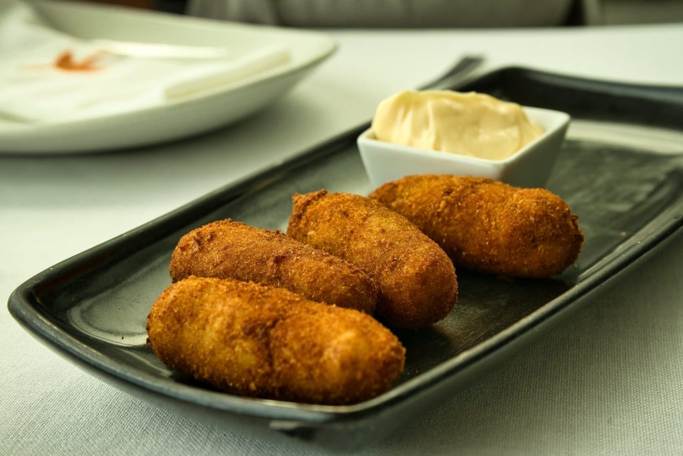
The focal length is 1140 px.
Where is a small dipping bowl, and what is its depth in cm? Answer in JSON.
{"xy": [451, 163], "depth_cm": 42.4}
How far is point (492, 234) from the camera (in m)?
0.388
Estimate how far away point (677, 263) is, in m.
0.401
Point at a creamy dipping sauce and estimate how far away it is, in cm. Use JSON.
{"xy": [454, 123], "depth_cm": 43.8}
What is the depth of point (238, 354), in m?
0.325
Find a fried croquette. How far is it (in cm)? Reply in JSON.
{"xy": [272, 342], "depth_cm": 32.5}
